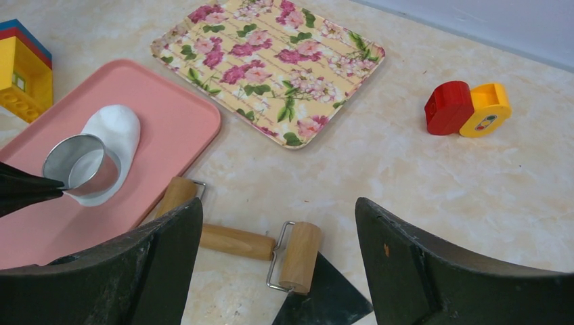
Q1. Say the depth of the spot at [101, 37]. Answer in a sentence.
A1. From the lens, the spot at [101, 37] is about 47.6 cm away.

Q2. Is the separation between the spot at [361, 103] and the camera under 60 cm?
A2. Yes.

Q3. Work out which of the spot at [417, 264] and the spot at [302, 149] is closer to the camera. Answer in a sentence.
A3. Between the spot at [417, 264] and the spot at [302, 149], the lens is nearest to the spot at [417, 264].

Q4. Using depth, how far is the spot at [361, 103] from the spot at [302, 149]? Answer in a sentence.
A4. The estimated distance from the spot at [302, 149] to the spot at [361, 103] is 10.6 cm.

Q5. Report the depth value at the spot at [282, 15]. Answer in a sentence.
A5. The image puts the spot at [282, 15] at a depth of 47.3 cm.

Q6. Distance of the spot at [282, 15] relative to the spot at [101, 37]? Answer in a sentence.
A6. The segment joining the spot at [101, 37] and the spot at [282, 15] has a length of 29.9 cm.

